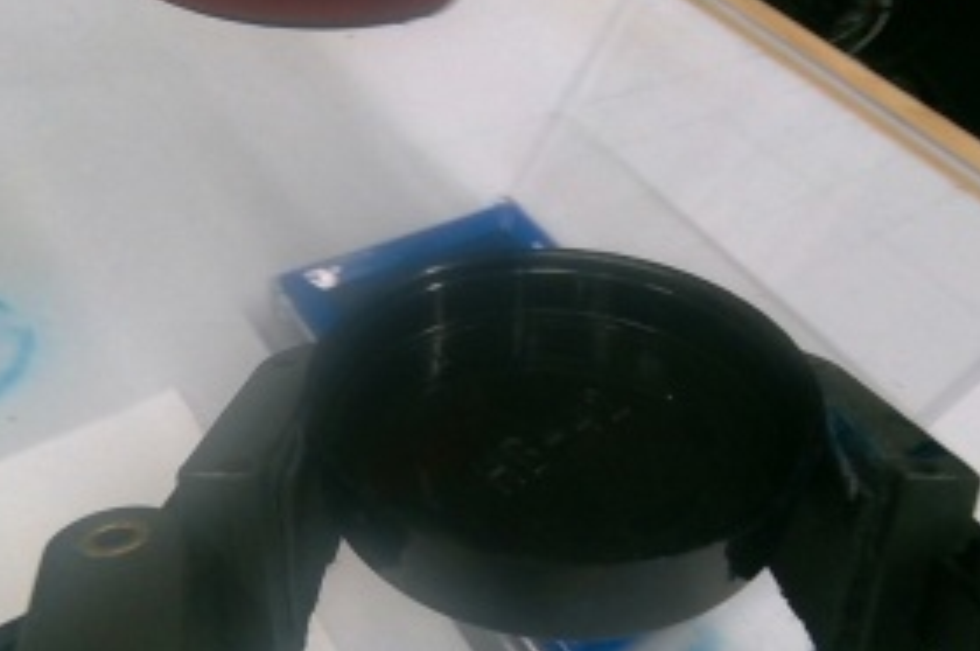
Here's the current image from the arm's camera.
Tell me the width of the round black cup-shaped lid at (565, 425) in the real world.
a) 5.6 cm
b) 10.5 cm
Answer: a)
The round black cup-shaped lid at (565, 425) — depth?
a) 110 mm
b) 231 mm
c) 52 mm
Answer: a)
